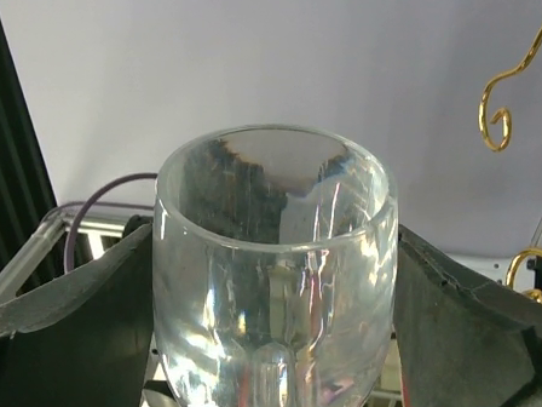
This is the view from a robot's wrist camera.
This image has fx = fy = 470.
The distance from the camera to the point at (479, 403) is 3.2 inches.
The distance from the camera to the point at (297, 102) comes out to 29.1 inches.
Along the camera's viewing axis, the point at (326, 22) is 25.9 inches out.
